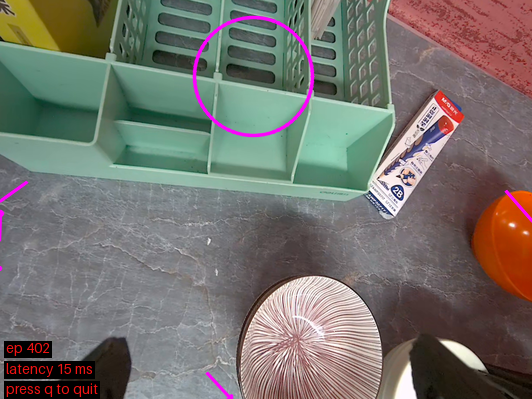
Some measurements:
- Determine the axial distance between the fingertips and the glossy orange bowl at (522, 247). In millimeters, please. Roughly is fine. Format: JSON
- {"value_mm": 221}
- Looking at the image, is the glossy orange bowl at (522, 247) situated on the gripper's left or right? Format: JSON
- {"value": "right"}
